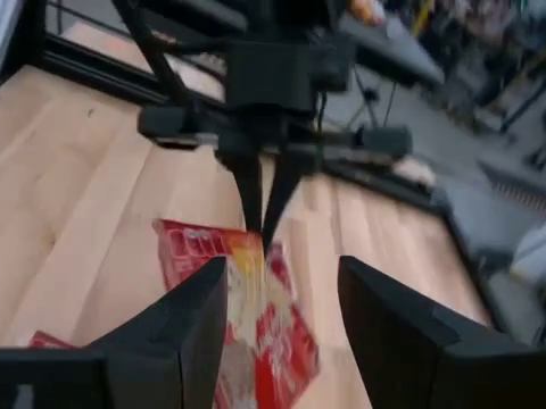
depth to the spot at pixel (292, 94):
20 centimetres
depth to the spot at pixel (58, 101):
47 centimetres
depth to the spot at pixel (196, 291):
8 centimetres
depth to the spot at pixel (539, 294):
225 centimetres
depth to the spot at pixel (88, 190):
39 centimetres
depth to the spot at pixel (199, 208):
45 centimetres
